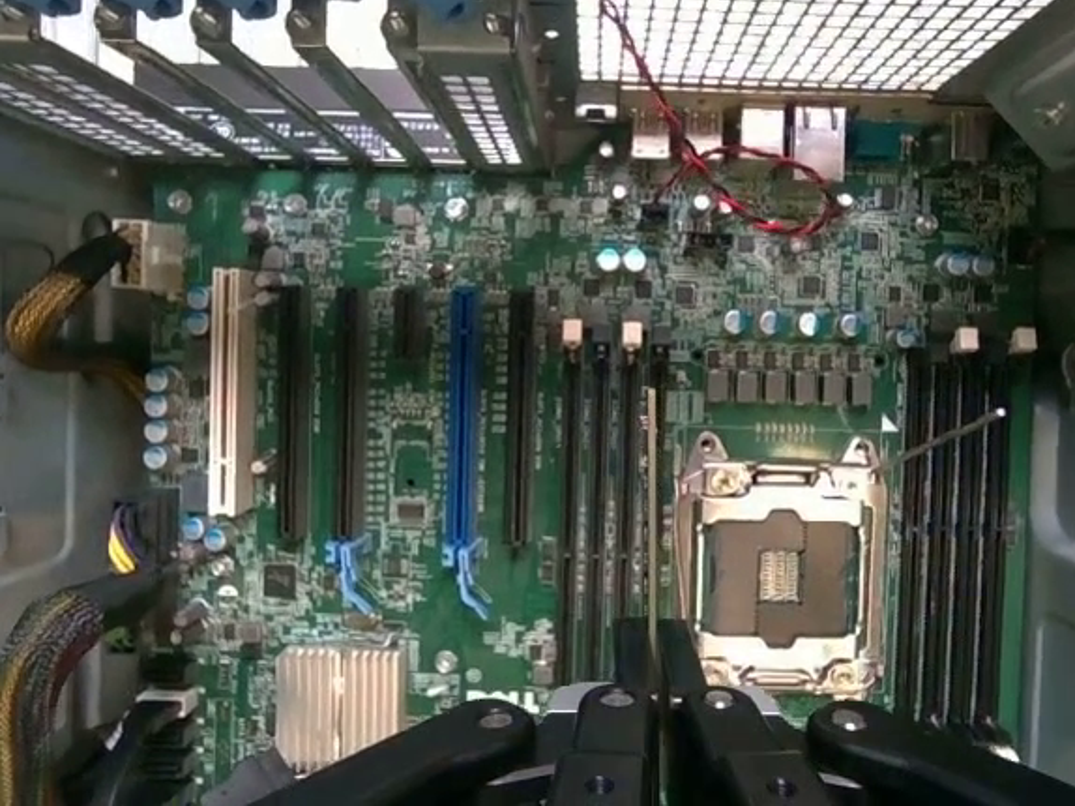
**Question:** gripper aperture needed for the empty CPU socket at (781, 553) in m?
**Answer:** 0.074 m

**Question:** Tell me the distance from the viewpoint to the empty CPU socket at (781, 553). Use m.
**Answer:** 0.269 m

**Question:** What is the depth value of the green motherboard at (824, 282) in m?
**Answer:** 0.269 m

